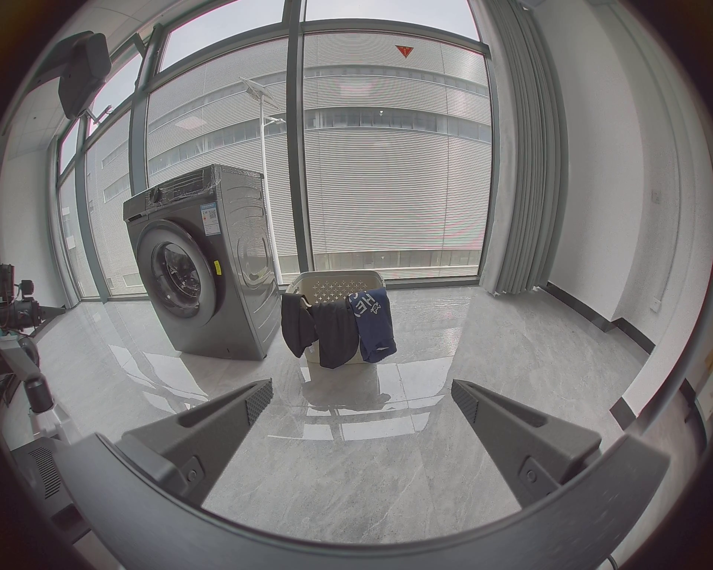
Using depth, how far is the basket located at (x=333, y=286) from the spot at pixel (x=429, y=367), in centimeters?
57.5 centimeters
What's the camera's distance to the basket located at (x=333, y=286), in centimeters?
92.0 centimeters
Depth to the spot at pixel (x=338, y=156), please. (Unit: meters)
1.152 meters
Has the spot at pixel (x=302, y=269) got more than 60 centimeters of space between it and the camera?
Yep
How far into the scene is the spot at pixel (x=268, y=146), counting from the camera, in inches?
41.8 inches
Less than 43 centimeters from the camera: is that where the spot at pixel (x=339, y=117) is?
Nope
